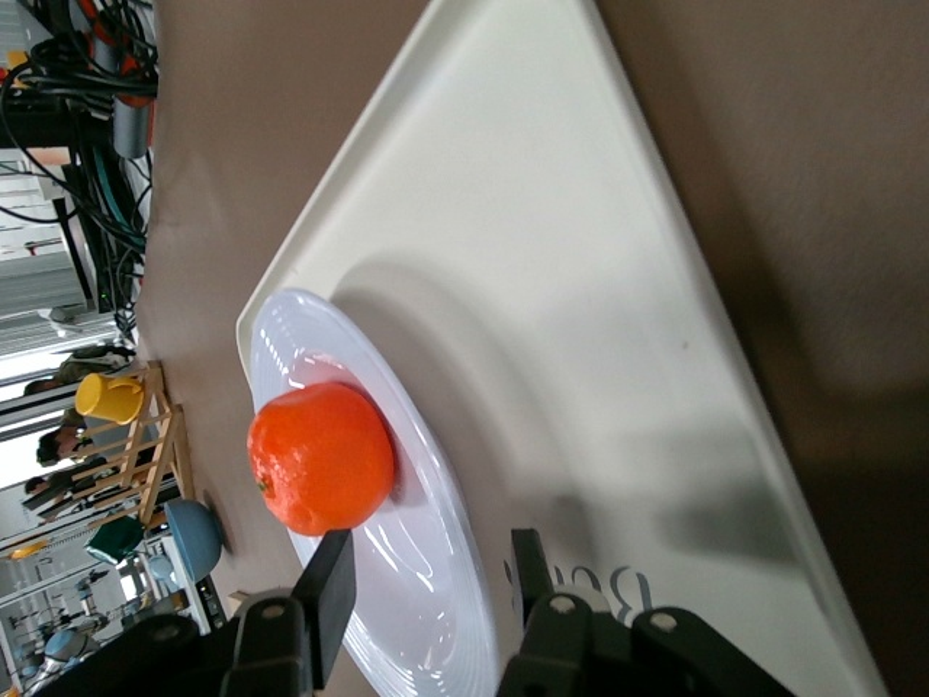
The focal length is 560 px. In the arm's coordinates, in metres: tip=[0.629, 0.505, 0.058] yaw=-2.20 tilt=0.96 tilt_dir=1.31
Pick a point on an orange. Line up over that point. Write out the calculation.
Orange: pixel (321, 450)
Going straight down, the gripper lands at: (555, 486)
Gap right in the image ≈ -0.097 m
Gap up in the image ≈ -0.018 m (measured parallel to the ground, though from here the point appears above the landing spot)
Image right, in the arm's axes = (cos(yaw), sin(yaw)) = (cos(-2.20), sin(-2.20)) = (-0.589, -0.808)
Image up, in the arm's axes = (-sin(yaw), cos(yaw)) = (0.808, -0.589)
Move = gap right × image right + gap up × image up = -0.097 × (-0.589, -0.808) + (-0.018) × (0.808, -0.589) = (0.043, 0.089) m
Target = tip + move = (0.629, 0.505) + (0.043, 0.089) = (0.672, 0.594) m
Length of the move = √(0.043² + 0.089²) = 0.099 m
Lined up before moving (within 0.02 m)? 0.099 ≥ 0.02, so no
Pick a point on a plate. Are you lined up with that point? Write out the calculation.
Plate: pixel (421, 638)
Going straight down, the gripper lands at: (555, 486)
Gap right in the image ≈ -0.074 m
Gap up in the image ≈ -0.136 m
Image right, in the arm's axes = (cos(yaw), sin(yaw)) = (cos(-2.20), sin(-2.20)) = (-0.589, -0.808)
Image up, in the arm's axes = (-sin(yaw), cos(yaw)) = (0.808, -0.589)
Move = gap right × image right + gap up × image up = -0.074 × (-0.589, -0.808) + (-0.136) × (0.808, -0.589) = (-0.066, 0.140) m
Target = tip + move = (0.629, 0.505) + (-0.066, 0.140) = (0.563, 0.645) m
Length of the move = √((-0.066)² + 0.140²) = 0.155 m
Lined up (within 0.02 m)? 0.155 ≥ 0.02, so no
